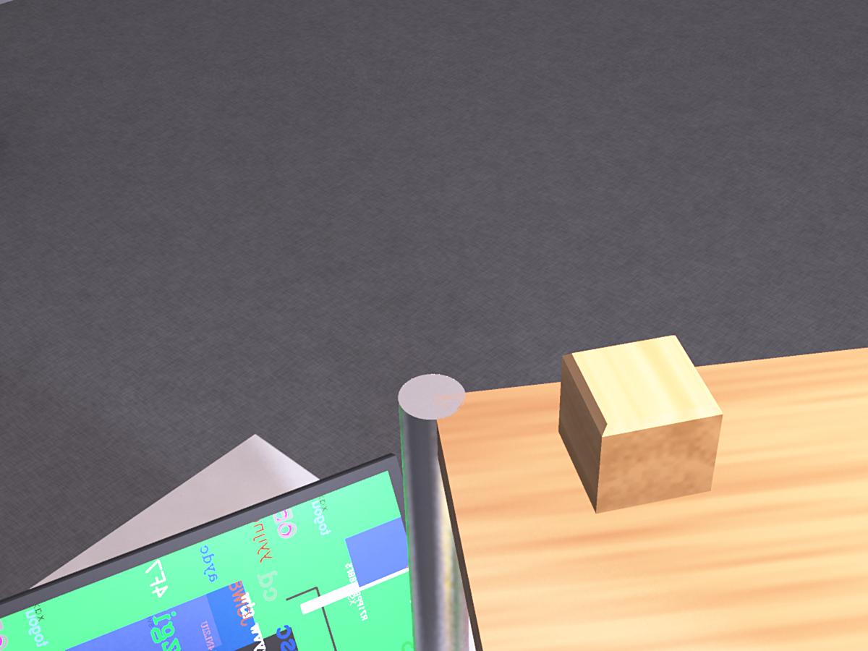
Q1. How far is the cube @ (638, 423) from where the picture was taken? Say it as you would aloud.
A1. Twenty-three centimetres.

Q2. From the camera, how far is point (658, 436)? Say it as you would aloud.
A2. Twenty-three centimetres.

Q3. Which of point (346, 457) and point (296, 482) is the camera farther from?
A3. Point (346, 457).

